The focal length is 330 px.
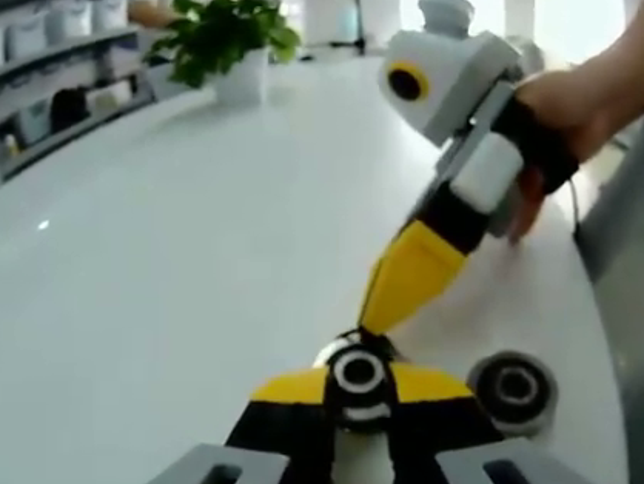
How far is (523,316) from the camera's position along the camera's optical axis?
0.154 metres

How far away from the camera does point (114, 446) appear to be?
0.113m

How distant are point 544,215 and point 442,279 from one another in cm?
18.0

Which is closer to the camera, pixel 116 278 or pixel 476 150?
pixel 476 150

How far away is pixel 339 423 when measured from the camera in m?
0.117

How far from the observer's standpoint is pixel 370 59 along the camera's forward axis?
1450 mm

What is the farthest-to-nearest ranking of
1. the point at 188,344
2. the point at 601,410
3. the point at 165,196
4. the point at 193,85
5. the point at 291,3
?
the point at 291,3 > the point at 193,85 > the point at 165,196 > the point at 188,344 > the point at 601,410

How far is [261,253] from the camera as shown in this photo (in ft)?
0.761

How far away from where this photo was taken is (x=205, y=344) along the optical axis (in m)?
0.168

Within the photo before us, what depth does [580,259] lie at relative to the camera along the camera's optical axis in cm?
17.9

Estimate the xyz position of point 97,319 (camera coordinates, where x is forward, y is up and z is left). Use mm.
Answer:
(185, -57, 157)

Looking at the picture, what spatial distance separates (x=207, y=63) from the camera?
621 millimetres

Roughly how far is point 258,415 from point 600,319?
18.7 cm

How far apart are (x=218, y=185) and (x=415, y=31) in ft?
0.847

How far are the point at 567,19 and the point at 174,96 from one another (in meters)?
5.095

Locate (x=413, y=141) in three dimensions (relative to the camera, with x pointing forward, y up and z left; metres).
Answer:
(0.393, 0.128, -0.116)

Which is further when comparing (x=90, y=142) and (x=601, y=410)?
(x=90, y=142)

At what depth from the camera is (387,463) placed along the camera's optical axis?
0.353 feet

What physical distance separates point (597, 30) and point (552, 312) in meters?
5.469

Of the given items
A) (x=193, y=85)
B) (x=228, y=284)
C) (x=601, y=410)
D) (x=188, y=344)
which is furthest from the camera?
(x=193, y=85)

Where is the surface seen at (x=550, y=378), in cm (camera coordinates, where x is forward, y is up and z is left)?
(10.4, -6.0, -9.3)

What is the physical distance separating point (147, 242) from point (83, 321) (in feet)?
0.313
